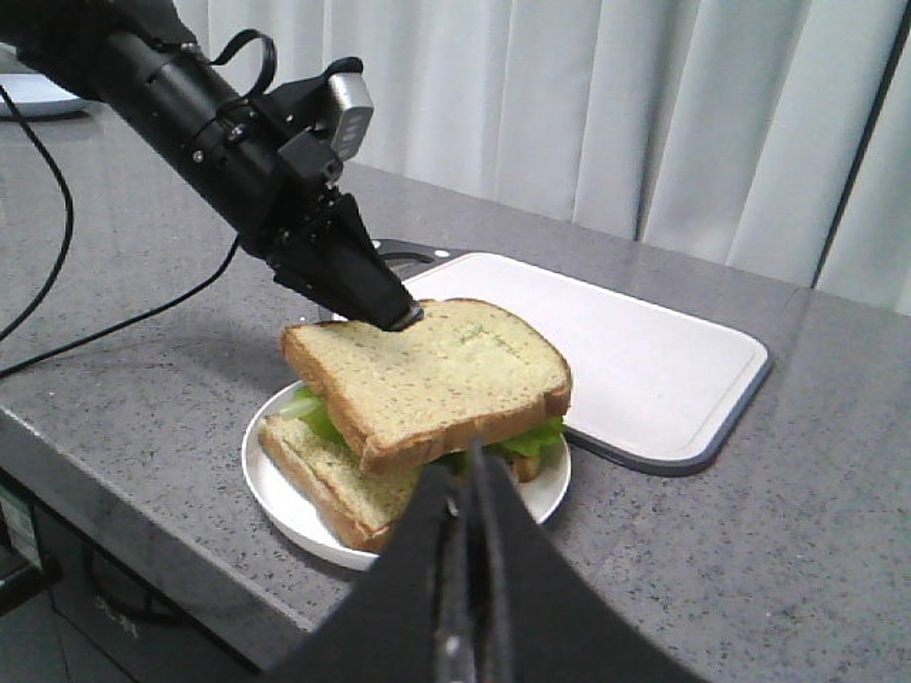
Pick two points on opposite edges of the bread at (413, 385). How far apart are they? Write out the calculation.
Physical span ≈ 13.6 cm
Edge pixels: (326, 402), (562, 358)
Apparent span = sqrt((562 - 326)^2 + (402 - 358)^2) = 240 px
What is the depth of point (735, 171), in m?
0.758
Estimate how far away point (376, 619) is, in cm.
7.1
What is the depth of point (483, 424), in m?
0.342
